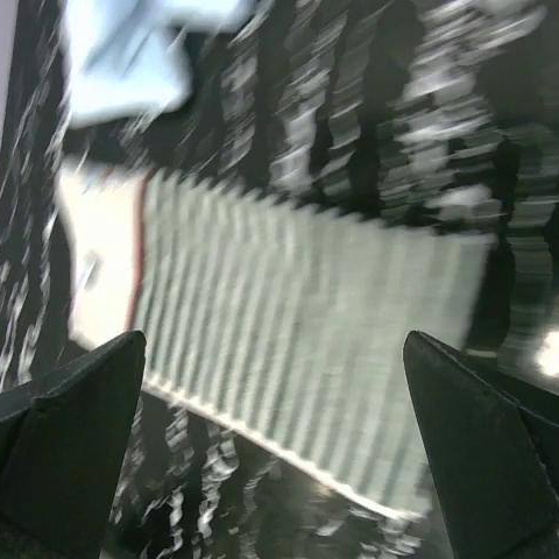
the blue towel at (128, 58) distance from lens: 41 cm
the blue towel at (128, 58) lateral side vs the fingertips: left
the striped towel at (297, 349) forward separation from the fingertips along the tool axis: 11 cm
